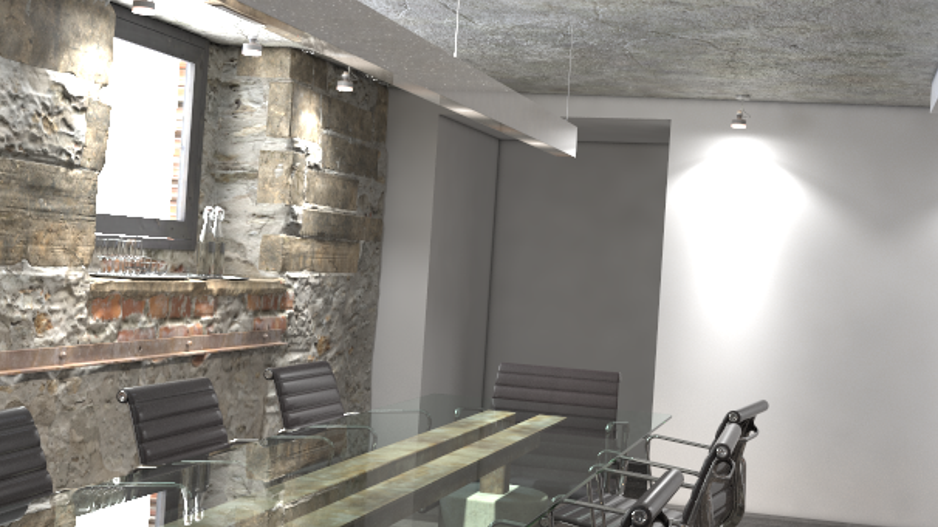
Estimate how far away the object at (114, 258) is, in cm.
514.5
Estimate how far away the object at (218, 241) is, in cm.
583.2
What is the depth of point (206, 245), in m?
5.704
